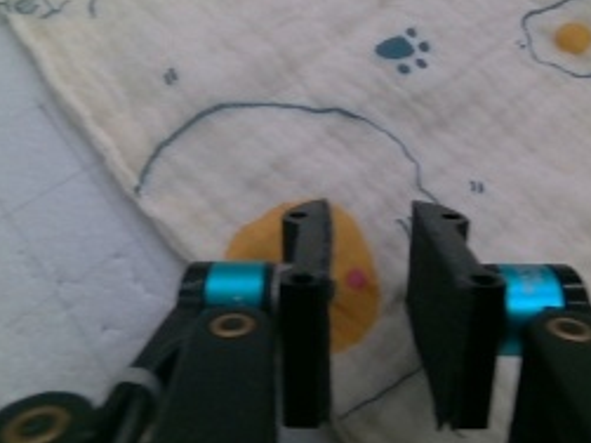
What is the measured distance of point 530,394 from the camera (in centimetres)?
6.6

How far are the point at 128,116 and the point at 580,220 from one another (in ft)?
0.382

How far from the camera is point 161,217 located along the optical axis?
0.120 metres

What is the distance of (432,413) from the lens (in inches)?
4.04

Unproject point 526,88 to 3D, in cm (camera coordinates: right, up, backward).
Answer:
(6.5, 3.8, -14.1)

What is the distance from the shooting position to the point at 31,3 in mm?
148

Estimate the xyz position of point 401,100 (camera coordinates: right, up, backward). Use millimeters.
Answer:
(29, 33, -137)

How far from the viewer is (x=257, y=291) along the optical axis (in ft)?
0.255

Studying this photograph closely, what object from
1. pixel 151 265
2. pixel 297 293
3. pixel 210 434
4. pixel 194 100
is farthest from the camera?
pixel 194 100

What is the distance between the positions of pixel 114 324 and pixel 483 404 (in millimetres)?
75

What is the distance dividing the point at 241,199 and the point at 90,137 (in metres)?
0.041

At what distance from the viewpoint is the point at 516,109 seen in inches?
5.41

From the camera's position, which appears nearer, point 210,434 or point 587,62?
point 210,434

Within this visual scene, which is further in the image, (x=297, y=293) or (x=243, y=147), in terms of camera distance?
(x=243, y=147)

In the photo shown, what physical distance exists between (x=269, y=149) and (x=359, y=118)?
0.025 meters

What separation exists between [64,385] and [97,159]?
53 mm

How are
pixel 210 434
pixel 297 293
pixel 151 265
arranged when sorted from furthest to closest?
1. pixel 151 265
2. pixel 297 293
3. pixel 210 434

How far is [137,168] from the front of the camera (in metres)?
0.125

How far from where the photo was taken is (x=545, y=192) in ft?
0.415

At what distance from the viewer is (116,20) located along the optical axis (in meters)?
0.146

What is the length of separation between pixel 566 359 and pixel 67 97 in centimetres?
12.7

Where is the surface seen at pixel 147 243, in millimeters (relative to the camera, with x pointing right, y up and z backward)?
(-33, -5, -117)

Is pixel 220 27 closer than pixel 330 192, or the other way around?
pixel 330 192
